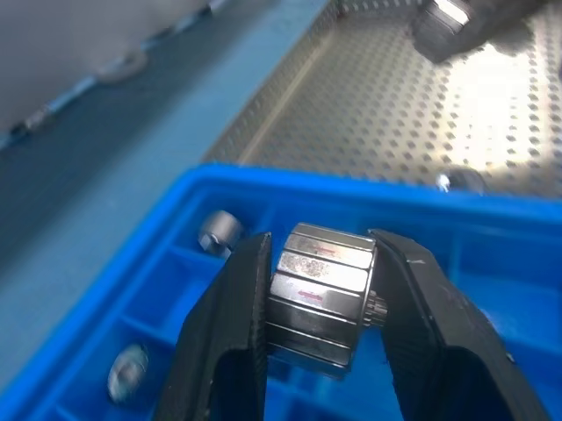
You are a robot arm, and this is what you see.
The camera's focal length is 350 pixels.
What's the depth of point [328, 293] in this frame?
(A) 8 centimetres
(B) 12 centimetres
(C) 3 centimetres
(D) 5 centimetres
A
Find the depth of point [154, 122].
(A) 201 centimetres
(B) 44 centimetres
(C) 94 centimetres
B
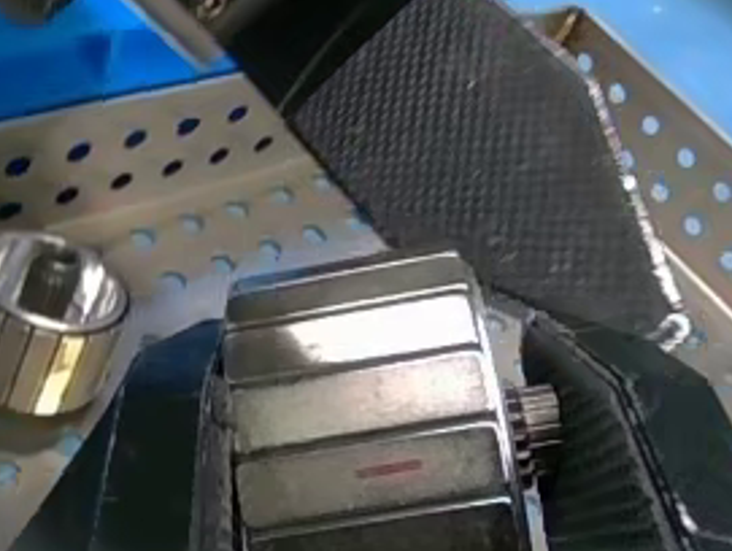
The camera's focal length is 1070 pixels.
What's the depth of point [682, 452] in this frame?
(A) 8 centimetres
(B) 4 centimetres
A
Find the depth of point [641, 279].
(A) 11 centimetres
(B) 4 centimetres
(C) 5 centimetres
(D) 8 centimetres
A
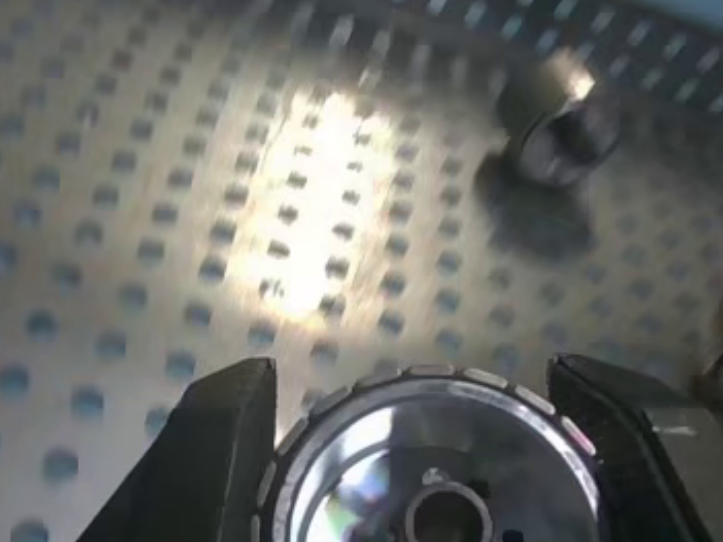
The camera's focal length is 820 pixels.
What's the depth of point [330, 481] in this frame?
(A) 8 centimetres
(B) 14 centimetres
A
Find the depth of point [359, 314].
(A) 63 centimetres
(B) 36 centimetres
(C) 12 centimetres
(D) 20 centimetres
D
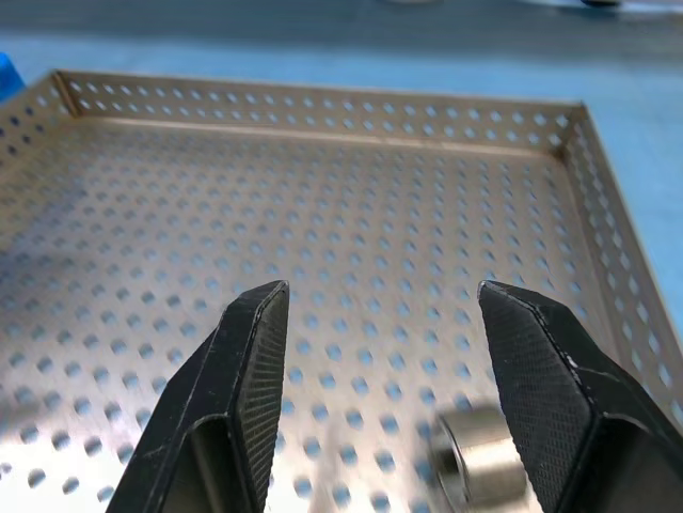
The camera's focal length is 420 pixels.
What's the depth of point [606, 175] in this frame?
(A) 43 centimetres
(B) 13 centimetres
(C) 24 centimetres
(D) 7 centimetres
C
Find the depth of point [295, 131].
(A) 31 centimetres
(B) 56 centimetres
A
